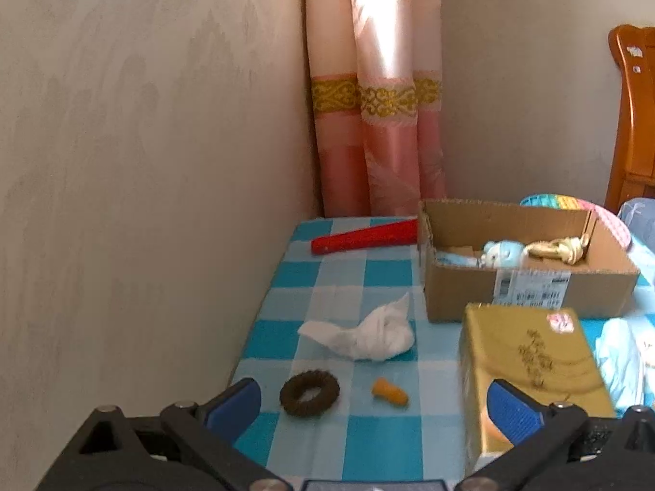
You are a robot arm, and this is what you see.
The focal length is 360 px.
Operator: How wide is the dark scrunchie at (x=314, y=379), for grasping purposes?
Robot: 4.6 centimetres
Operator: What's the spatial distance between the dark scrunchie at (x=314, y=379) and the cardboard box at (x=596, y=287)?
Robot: 27.6 centimetres
